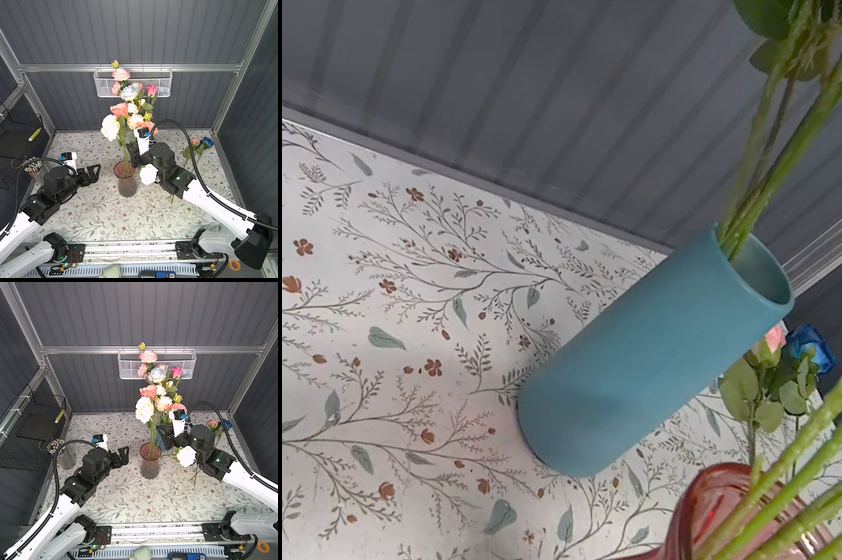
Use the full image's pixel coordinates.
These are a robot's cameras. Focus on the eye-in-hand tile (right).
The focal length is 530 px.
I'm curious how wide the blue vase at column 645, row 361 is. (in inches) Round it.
3 inches wide.
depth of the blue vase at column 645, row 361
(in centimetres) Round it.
36 centimetres from the camera.
